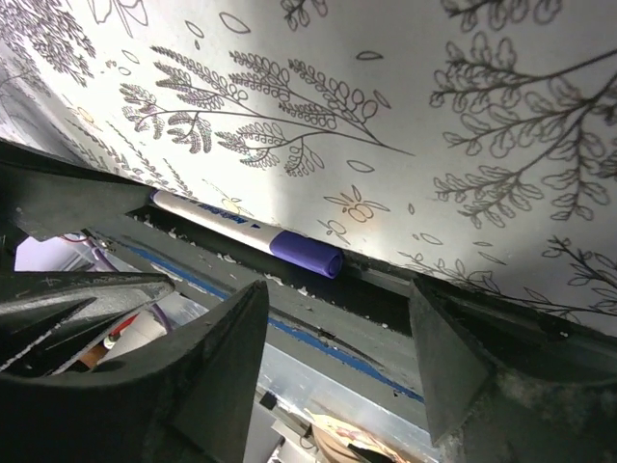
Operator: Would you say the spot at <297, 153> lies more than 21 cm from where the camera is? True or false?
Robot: false
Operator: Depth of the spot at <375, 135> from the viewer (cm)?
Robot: approximately 7.9 cm
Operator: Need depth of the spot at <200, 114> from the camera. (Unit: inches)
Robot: approximately 4.5 in
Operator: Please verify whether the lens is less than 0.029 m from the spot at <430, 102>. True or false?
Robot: false
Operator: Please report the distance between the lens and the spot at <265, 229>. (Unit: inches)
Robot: approximately 7.2 in
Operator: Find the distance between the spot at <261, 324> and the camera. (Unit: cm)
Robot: approximately 14.2 cm
